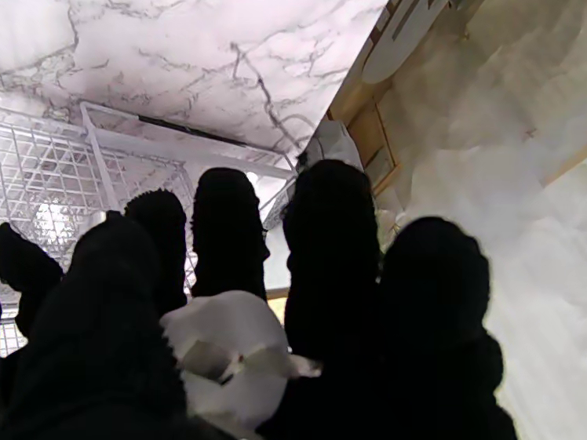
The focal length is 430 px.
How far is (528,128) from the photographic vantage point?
53.0 cm

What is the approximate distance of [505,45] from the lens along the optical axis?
55.7 centimetres

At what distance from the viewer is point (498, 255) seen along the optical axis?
1.886 feet

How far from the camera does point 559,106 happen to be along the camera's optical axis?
49.8cm

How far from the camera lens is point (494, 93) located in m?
0.57

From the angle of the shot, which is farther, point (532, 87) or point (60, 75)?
point (532, 87)

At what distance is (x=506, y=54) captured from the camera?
0.55 metres

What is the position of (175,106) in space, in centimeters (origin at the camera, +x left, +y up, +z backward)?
(10.3, 9.8, -36.6)

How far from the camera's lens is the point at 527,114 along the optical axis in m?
0.53

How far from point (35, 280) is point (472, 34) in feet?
2.03

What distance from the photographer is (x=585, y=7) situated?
0.47 metres

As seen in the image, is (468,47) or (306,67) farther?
(468,47)

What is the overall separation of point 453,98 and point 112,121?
47.8 centimetres

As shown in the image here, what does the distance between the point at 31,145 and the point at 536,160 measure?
523 mm

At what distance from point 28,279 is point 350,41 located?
342 millimetres

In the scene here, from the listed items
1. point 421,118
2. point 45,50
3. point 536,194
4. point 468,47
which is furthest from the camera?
point 421,118

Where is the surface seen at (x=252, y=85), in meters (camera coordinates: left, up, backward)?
(0.038, 0.121, -0.388)

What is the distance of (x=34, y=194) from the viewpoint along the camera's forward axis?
36.6cm

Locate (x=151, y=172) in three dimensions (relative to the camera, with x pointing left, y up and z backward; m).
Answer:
(0.131, 0.044, -0.385)

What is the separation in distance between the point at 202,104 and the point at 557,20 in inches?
15.90

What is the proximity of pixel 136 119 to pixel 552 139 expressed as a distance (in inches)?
17.49

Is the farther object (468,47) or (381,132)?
(381,132)

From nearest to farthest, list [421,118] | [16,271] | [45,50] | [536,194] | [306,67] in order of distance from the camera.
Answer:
[16,271], [45,50], [306,67], [536,194], [421,118]
